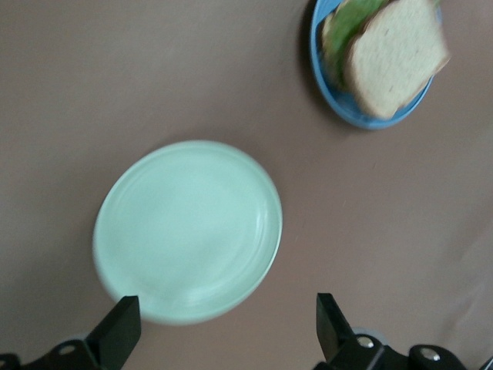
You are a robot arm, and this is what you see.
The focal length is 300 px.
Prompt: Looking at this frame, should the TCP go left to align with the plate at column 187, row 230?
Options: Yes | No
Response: Yes

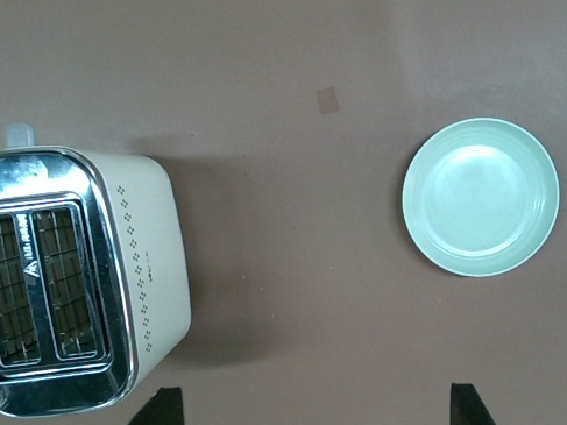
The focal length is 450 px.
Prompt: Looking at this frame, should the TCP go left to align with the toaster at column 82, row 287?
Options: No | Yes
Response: Yes

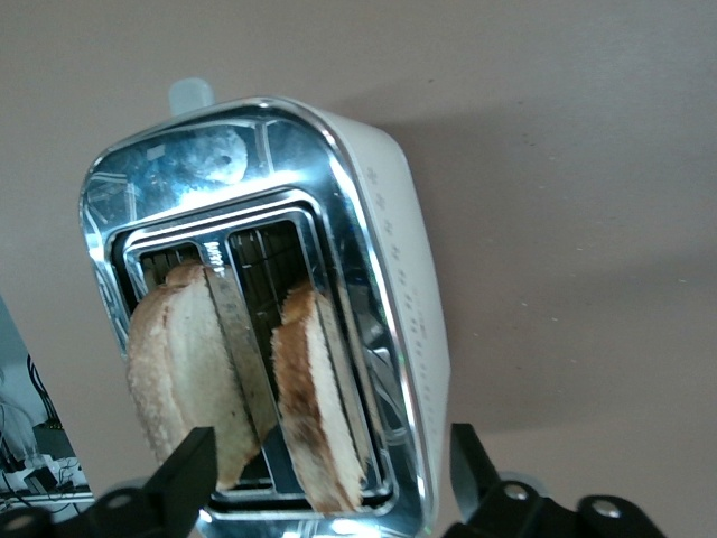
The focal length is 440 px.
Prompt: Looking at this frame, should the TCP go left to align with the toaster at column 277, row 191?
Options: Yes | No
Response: Yes

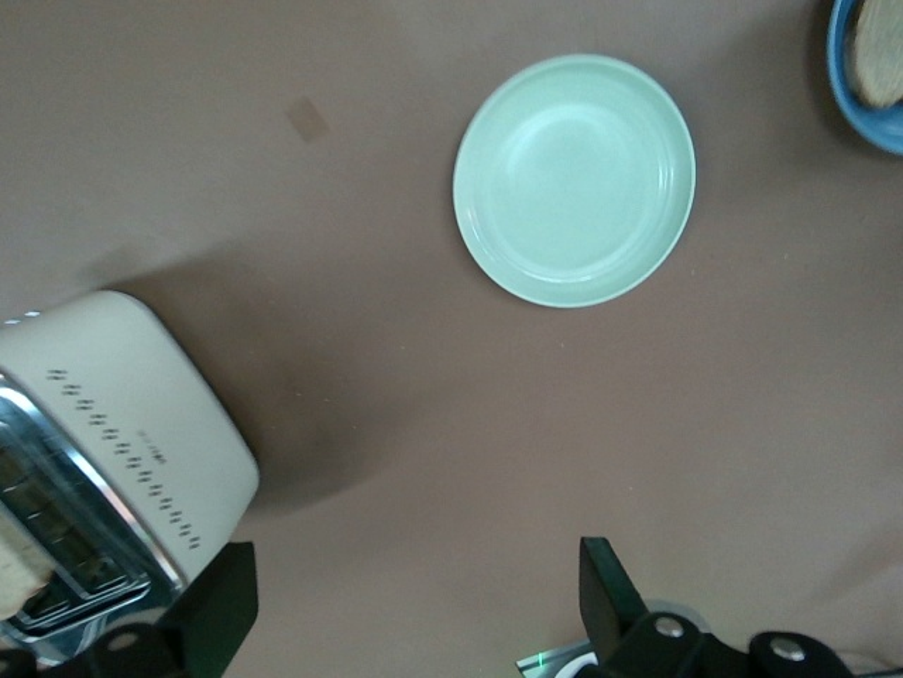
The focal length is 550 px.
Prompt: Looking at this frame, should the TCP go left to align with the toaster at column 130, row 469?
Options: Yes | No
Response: Yes

